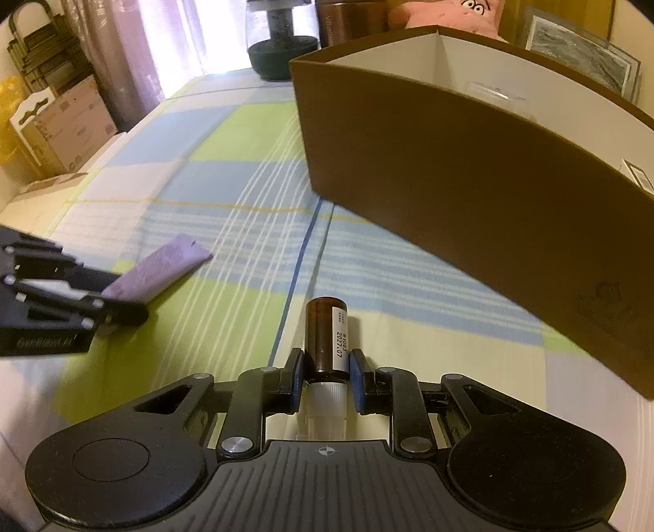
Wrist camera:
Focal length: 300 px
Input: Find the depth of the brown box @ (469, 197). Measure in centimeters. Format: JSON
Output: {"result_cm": 14.8}
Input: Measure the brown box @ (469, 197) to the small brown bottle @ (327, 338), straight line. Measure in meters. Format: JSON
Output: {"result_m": 0.106}
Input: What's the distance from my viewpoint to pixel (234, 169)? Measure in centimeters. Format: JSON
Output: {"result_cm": 28.8}
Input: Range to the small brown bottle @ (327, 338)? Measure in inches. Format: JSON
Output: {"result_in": 5.4}
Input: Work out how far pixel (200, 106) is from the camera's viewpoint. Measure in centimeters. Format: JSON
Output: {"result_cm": 40.3}
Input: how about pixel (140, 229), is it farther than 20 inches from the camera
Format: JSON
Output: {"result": false}
